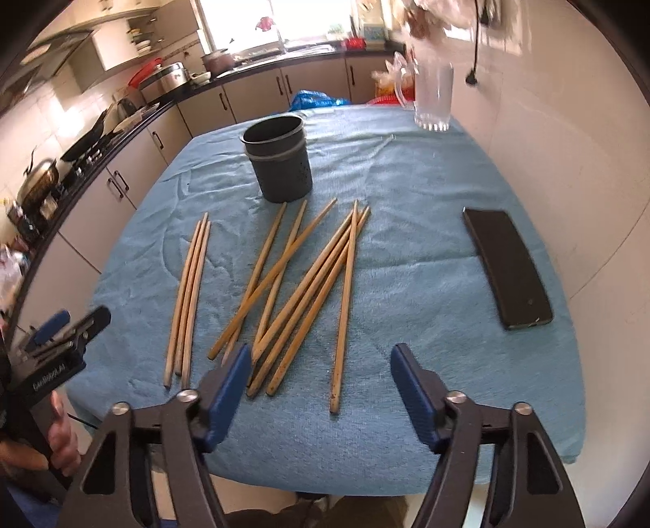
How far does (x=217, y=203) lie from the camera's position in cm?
35.3

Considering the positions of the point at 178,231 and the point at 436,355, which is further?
the point at 178,231

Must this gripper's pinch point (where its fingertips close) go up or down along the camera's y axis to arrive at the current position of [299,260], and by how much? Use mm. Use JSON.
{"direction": "up", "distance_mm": 58}

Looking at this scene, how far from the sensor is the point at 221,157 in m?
0.443

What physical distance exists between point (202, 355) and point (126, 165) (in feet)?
3.972

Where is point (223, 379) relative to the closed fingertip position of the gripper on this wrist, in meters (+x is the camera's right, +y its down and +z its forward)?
(-0.038, 0.001, -0.045)

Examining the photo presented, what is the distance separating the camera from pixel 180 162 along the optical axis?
484 mm

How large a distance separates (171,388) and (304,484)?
156 millimetres

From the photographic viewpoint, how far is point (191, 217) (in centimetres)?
34.7

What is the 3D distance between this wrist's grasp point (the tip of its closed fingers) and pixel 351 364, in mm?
84

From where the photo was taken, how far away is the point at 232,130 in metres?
0.529

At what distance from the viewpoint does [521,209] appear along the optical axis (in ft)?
0.875

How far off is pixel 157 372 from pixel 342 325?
0.204 metres

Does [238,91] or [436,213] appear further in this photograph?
[238,91]

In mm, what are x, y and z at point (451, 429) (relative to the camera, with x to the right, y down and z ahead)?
(39, 45, 58)

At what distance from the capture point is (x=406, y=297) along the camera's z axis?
227 millimetres

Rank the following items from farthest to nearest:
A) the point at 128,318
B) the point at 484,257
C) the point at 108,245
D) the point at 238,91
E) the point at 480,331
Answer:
the point at 238,91 > the point at 108,245 > the point at 128,318 > the point at 484,257 > the point at 480,331

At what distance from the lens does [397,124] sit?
42.7 cm

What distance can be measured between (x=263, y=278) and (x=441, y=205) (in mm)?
239

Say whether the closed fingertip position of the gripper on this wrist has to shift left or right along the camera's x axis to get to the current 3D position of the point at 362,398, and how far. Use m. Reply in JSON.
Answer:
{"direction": "right", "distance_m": 0.033}

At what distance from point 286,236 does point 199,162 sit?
0.348 metres

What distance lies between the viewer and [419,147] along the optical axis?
1.205 ft

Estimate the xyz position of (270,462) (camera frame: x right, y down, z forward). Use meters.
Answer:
(-0.041, 0.148, 0.160)

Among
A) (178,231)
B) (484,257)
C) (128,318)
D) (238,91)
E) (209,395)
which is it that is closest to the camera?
(209,395)

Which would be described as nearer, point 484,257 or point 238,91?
point 484,257

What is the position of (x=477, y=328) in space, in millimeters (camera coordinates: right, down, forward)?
(146, 44, 197)

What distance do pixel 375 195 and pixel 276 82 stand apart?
1.319 m
